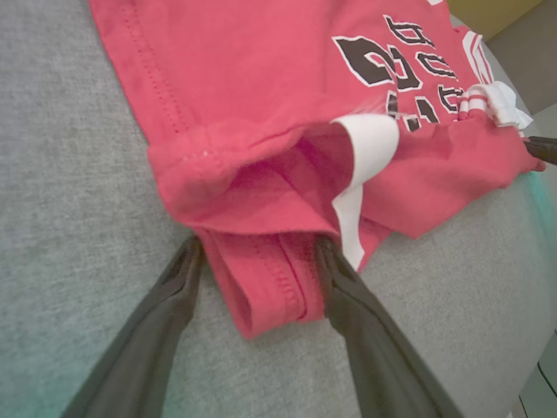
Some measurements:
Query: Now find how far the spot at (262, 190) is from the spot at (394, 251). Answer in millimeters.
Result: 93 mm
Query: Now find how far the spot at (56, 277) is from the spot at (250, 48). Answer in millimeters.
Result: 123 mm
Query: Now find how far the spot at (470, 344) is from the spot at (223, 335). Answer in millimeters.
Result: 166 mm
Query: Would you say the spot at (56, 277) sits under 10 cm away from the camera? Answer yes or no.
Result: yes
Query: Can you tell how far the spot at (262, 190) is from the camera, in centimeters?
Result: 9.6 cm
